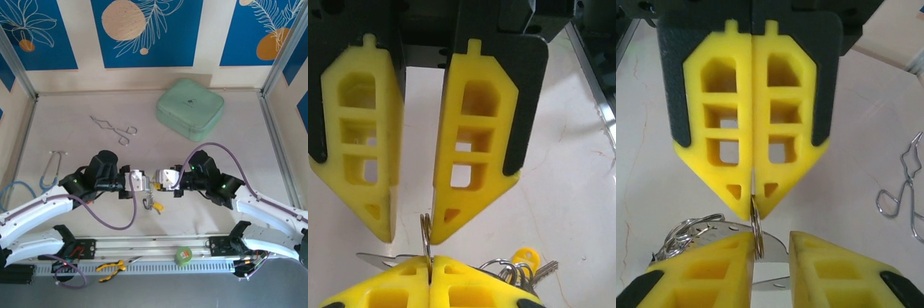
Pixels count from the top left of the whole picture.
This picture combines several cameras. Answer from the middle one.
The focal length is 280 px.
Hey, is the yellow tag seen at 524,255 within 0.3 metres of your fingertips right now? yes
